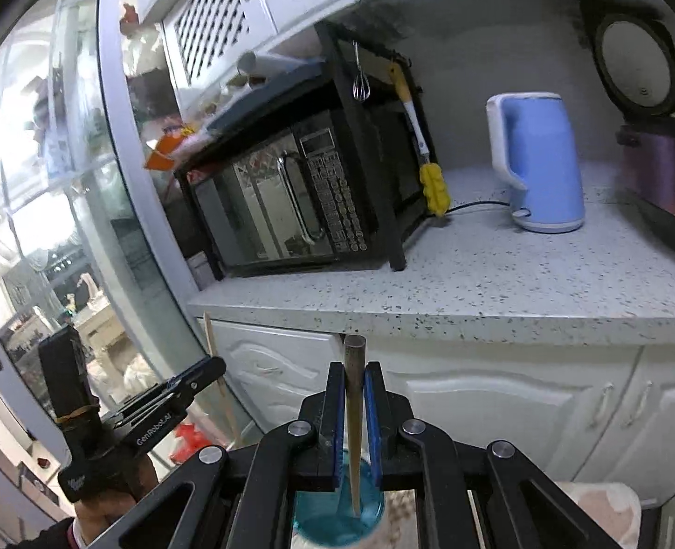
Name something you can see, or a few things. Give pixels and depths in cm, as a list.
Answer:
- cup [339, 518]: 24.8 cm

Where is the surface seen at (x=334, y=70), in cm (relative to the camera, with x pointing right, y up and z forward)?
(-0.7, 28.8, 33.1)

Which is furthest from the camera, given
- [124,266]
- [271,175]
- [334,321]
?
[124,266]

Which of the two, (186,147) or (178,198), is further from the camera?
(178,198)

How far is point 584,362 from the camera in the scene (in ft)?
0.791

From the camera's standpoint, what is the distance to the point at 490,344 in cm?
30.6

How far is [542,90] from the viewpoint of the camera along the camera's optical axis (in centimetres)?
43.1

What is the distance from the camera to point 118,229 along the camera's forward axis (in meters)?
0.570

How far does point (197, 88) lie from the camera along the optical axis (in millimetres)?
536

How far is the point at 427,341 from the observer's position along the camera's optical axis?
1.164 ft

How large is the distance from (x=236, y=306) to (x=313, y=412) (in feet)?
1.585

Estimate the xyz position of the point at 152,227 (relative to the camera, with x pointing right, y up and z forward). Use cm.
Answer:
(-47.3, 13.0, 62.0)

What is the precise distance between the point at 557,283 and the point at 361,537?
368 mm

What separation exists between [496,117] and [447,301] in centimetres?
29.6

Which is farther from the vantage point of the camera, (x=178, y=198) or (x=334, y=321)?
(x=178, y=198)

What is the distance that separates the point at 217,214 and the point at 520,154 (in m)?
0.624

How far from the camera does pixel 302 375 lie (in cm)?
53.0

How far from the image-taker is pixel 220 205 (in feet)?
1.952
